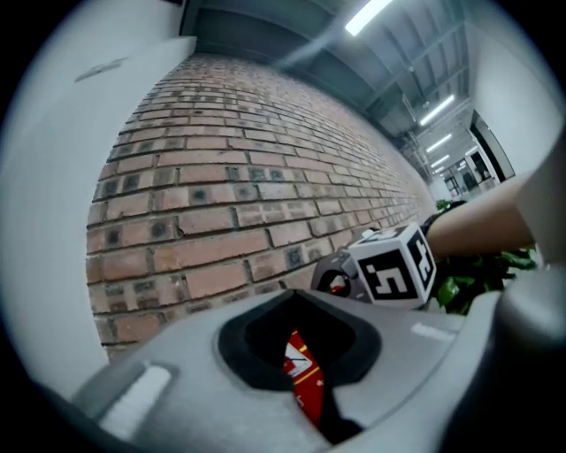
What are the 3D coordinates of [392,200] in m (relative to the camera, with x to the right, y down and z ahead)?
(0.725, -0.168, 0.782)

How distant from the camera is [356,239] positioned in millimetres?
172

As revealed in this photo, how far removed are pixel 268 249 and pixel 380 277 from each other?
224 mm

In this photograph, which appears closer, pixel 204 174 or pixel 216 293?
pixel 216 293

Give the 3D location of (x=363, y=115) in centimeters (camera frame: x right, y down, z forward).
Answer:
(135.7, -197.4, 181.6)

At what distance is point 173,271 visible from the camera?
0.627ft

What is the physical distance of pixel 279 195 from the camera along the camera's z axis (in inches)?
13.89

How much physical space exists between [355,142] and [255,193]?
0.956 m

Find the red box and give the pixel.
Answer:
(302, 376)

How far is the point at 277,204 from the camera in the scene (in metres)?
0.339

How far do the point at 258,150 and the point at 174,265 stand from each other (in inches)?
14.63

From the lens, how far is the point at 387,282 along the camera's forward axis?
0.104 metres

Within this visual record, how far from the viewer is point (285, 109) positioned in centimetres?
56.7

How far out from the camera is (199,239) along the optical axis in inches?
9.09

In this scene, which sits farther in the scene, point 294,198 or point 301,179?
point 301,179

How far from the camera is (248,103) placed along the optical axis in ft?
1.484

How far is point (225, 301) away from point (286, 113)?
78.2cm
